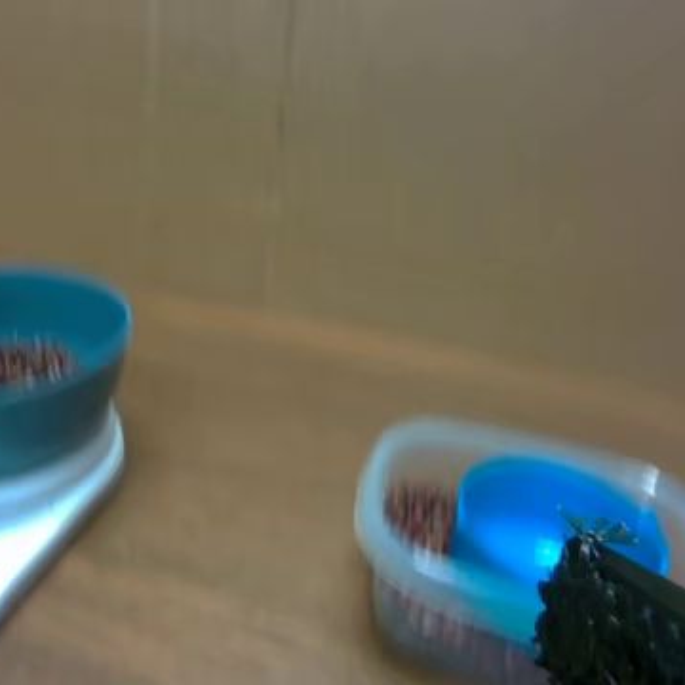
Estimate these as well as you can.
Q: For this image, determine the depth of the white scale at [14, 520].
A: 31.5 centimetres
Q: Need the left-right offset of the white scale at [14, 520] wrt the fingertips.
A: 12.5 centimetres to the left
Q: Distance the end effector must still advance to draw even with the small blue scoop at [520, 488]?
A: 17.9 centimetres
Q: Is the gripper more to the left than the small blue scoop at [520, 488] is?
A: Yes
